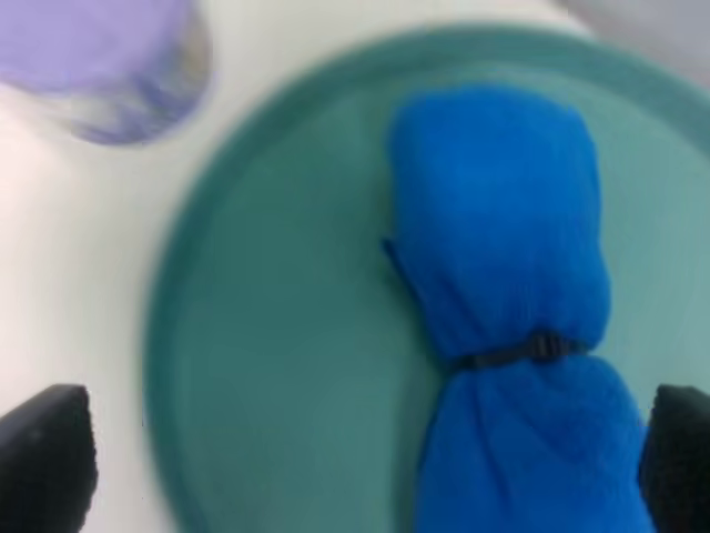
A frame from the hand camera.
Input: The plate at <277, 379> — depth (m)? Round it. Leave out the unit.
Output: 0.22
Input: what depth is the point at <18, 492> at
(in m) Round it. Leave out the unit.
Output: 0.09
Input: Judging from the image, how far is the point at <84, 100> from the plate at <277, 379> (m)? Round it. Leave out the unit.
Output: 0.10
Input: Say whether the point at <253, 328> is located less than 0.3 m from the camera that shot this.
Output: Yes
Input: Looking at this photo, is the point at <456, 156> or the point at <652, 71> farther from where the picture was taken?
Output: point at <652, 71>
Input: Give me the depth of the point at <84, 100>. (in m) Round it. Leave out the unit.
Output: 0.19
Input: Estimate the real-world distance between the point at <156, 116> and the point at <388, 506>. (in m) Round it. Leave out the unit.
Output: 0.15
